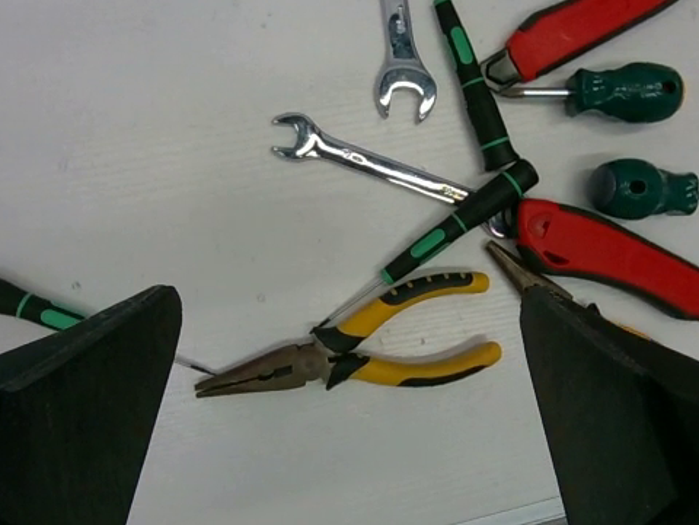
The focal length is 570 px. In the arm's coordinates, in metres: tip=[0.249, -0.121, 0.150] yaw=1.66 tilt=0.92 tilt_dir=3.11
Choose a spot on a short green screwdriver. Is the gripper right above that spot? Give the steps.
Short green screwdriver: at (637, 92)
Going straight down, the gripper lands at: (315, 273)
Gap right in the picture ≈ 0.168 m
Gap up in the picture ≈ 0.094 m
Picture right, in the arm's axes = (cos(yaw), sin(yaw)) = (cos(1.66), sin(1.66)) = (-0.089, 0.996)
Picture up, in the arm's axes = (-sin(yaw), cos(yaw)) = (-0.996, -0.089)
Move = gap right × picture right + gap up × picture up = 0.168 × (-0.089, 0.996) + 0.094 × (-0.996, -0.089) = (-0.109, 0.159) m
Target = tip + move = (0.249, -0.121) + (-0.109, 0.159) = (0.140, 0.038) m
Length of the move = √((-0.109)² + 0.159²) = 0.193 m
Lined up (within 0.02 m)? 0.193 ≥ 0.02, so no
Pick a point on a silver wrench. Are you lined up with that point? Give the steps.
Silver wrench: at (404, 70)
Going straight down, the gripper lands at: (315, 273)
Gap right in the picture ≈ 0.048 m
Gap up in the picture ≈ 0.108 m
Picture right, in the arm's axes = (cos(yaw), sin(yaw)) = (cos(1.66), sin(1.66)) = (-0.089, 0.996)
Picture up, in the arm's axes = (-sin(yaw), cos(yaw)) = (-0.996, -0.089)
Move = gap right × picture right + gap up × picture up = 0.048 × (-0.089, 0.996) + 0.108 × (-0.996, -0.089) = (-0.112, 0.038) m
Target = tip + move = (0.249, -0.121) + (-0.112, 0.038) = (0.137, -0.083) m
Length of the move = √((-0.112)² + 0.038²) = 0.118 m
Lined up (within 0.02 m)? 0.118 ≥ 0.02, so no
